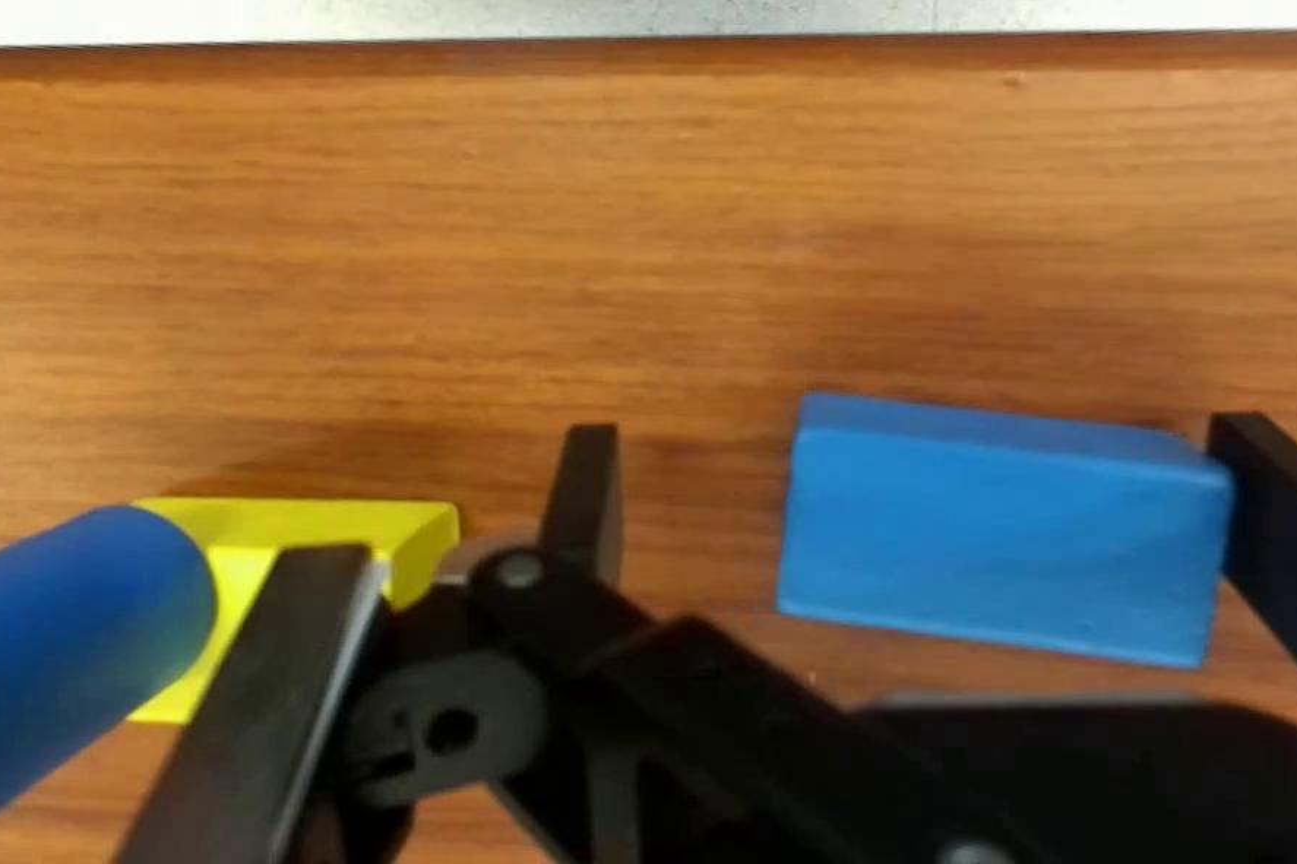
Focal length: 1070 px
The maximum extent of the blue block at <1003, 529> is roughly 2.3 inches.
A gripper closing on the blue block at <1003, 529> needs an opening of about 1.2 inches.
